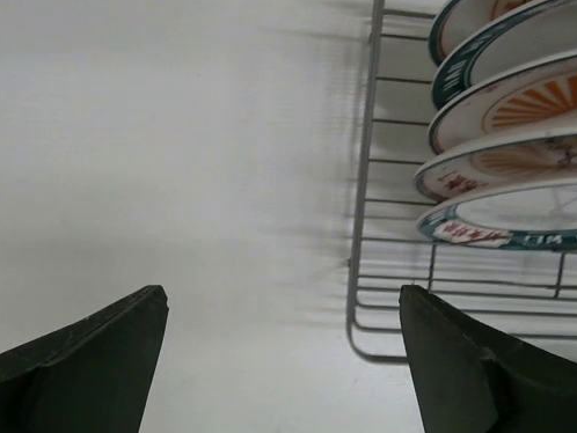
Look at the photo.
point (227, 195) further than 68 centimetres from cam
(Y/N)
N
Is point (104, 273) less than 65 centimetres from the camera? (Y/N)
Y
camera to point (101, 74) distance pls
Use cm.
34.7 centimetres
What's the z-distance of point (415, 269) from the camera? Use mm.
378 millimetres
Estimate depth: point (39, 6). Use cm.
33.9 centimetres
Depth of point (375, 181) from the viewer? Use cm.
36.7 centimetres
